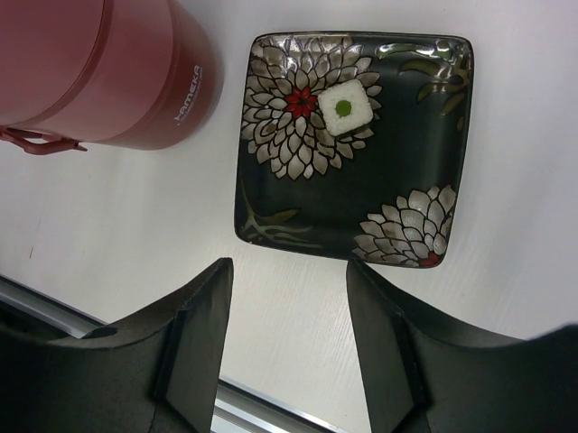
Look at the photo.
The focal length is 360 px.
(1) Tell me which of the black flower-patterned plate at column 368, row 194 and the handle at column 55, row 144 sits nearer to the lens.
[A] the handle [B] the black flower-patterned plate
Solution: A
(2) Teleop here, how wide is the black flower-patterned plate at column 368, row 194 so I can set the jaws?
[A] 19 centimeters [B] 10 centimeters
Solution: A
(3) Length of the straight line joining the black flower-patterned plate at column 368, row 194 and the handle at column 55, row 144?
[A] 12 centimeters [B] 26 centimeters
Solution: B
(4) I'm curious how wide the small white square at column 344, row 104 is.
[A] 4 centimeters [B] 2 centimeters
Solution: A
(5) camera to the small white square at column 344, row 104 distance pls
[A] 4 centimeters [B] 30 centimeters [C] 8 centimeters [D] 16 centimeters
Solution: B
